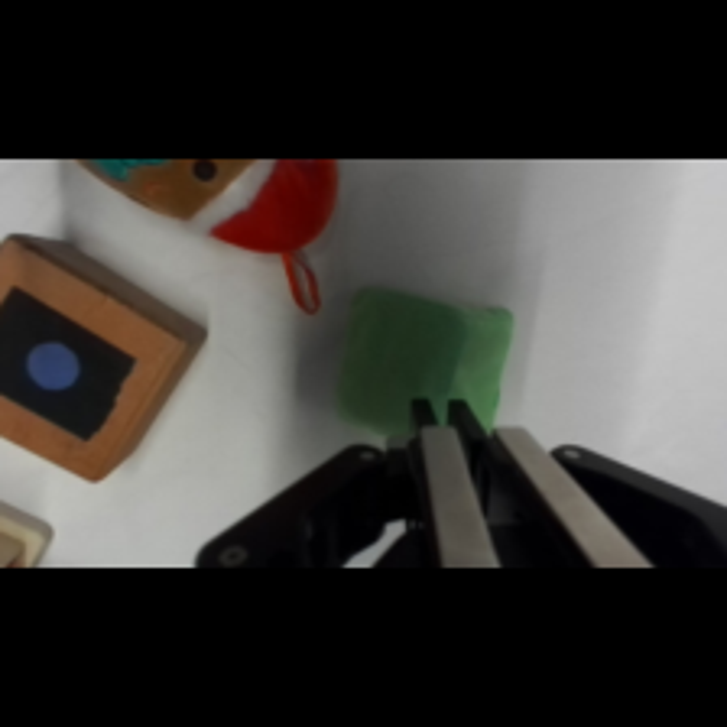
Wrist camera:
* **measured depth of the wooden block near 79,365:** 18.3 centimeters
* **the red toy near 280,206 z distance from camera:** 16.5 centimeters
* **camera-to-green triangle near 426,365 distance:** 19.7 centimeters
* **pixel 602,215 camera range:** 23.5 centimeters
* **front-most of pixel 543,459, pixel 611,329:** pixel 543,459
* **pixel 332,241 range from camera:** 22.0 centimeters
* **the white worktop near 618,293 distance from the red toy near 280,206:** 21.1 centimeters
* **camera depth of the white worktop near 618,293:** 24.6 centimeters
